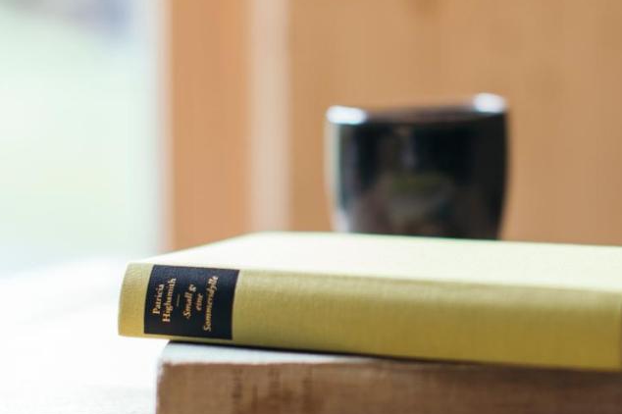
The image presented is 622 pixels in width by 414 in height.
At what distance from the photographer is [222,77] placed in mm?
1831

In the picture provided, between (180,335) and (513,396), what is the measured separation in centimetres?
16

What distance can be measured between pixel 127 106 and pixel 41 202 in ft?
0.81

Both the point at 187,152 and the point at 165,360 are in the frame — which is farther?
the point at 187,152

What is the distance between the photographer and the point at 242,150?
1.85 metres

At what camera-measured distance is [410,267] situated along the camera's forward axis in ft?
1.83

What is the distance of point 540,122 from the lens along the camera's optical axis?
1.70 metres

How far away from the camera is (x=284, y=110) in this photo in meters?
1.80

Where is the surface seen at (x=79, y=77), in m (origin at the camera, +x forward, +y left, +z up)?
(2.07, 0.40, 0.22)

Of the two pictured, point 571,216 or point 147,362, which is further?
point 571,216

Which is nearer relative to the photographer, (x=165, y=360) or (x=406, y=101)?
(x=165, y=360)

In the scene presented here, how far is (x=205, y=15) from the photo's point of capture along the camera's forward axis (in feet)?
5.95

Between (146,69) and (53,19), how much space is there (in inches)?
11.0

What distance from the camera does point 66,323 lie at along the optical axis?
2.77ft

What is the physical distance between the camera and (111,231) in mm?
2170

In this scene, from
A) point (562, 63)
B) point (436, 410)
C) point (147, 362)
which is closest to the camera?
point (436, 410)

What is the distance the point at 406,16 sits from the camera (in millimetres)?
1745

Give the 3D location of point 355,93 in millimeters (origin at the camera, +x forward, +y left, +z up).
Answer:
(1775, -67, 171)

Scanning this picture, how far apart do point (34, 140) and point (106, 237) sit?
0.22m

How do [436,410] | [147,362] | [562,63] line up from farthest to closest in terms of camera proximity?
1. [562,63]
2. [147,362]
3. [436,410]

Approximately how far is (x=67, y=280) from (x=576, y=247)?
514mm

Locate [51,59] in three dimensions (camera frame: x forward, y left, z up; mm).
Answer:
(2050, 443, 253)

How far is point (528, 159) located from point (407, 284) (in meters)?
1.22
